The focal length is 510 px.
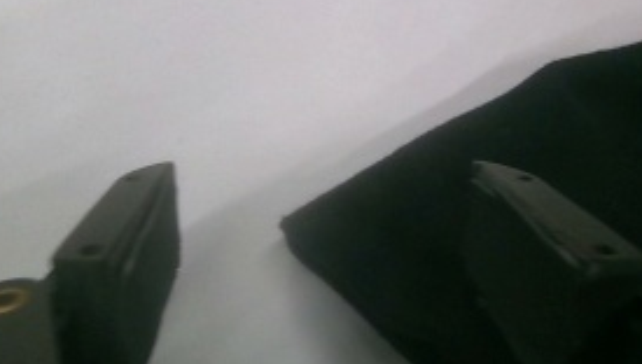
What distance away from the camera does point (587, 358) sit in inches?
2.90

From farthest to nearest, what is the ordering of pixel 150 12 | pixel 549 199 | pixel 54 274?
pixel 150 12 > pixel 549 199 > pixel 54 274

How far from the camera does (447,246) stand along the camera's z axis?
0.400ft

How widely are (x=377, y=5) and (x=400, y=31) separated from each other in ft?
0.040

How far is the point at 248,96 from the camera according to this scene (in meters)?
0.144

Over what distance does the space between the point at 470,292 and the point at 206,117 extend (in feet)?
0.262

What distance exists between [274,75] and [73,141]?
2.32 inches

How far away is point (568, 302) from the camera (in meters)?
0.073

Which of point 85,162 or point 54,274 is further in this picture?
point 85,162

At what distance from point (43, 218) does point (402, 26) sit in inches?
4.82

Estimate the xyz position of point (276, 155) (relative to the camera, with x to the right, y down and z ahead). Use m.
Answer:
(-0.012, -0.007, 0.138)

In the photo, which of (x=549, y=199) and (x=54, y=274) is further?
(x=549, y=199)

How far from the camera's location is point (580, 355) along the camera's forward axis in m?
0.073

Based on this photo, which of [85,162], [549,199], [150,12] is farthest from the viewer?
[150,12]

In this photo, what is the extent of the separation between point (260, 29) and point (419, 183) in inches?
2.65

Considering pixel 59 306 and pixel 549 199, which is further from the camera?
pixel 549 199

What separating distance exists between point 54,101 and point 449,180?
108 mm

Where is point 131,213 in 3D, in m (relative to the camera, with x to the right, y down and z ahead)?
(-0.029, 0.005, 0.077)

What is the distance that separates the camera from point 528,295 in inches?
3.22

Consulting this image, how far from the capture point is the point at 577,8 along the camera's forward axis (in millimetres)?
193

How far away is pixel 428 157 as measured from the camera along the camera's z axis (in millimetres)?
144

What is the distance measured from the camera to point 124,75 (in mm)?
137

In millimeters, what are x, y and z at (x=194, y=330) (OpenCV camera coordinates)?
(-29, 34, 115)
